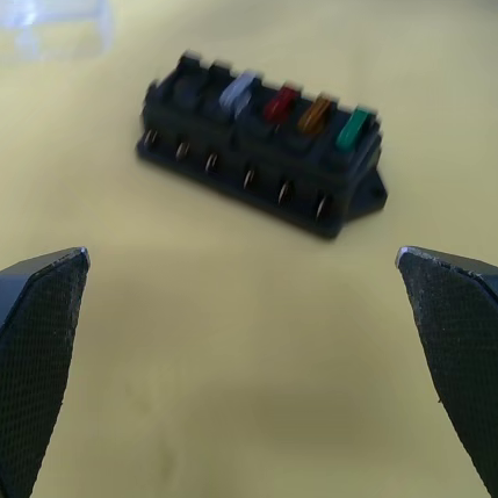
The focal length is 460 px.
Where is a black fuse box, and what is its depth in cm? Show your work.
Location: (258, 151)
Opposite edges: (144, 108), (383, 184)
Span in the image = sqrt((383 - 144)**2 + (184 - 108)**2) = 251 px
True span ~ 10.4 cm
Distance = focal length * true span / span in the image = 460 * 10.4 / 251 = 19.1 cm
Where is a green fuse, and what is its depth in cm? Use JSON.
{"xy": [347, 138], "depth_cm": 16.7}
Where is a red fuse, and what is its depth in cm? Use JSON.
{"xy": [278, 109], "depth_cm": 18.0}
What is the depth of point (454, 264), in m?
0.083
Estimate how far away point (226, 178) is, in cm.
19.3
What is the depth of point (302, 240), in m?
0.177
